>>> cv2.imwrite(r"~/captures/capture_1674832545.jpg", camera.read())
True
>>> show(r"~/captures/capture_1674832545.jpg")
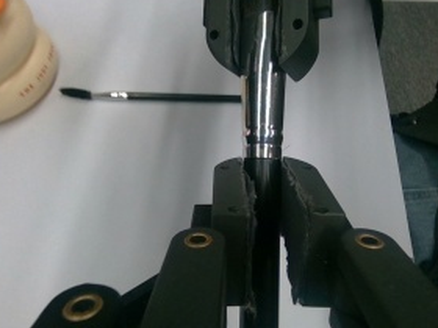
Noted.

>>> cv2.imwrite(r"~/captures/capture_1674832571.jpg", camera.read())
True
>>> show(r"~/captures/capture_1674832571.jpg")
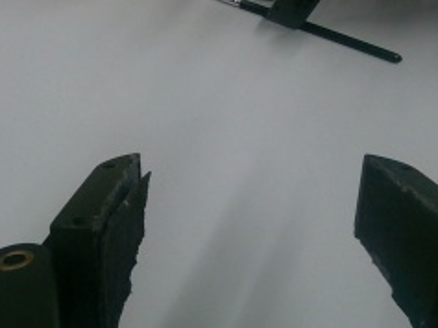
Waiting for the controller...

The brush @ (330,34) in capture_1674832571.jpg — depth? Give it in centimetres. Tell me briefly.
26.5 cm or so.
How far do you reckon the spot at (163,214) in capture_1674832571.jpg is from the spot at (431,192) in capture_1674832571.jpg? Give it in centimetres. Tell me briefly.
approx 13.3 cm
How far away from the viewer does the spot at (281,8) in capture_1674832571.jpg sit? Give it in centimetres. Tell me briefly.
Roughly 25.3 cm.
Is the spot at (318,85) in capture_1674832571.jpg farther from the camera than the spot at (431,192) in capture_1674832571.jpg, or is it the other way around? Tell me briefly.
That's the spot at (318,85) in capture_1674832571.jpg.
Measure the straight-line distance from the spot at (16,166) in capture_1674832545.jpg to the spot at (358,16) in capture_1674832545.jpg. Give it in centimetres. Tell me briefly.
Roughly 29.8 cm in a straight line.
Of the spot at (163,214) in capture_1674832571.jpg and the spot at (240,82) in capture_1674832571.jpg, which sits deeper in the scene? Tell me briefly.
the spot at (240,82) in capture_1674832571.jpg
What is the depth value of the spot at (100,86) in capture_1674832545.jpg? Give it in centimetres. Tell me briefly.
27.5 cm or so.
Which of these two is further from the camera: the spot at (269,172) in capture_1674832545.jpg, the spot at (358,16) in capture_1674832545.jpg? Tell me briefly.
The spot at (358,16) in capture_1674832545.jpg is the farther one.
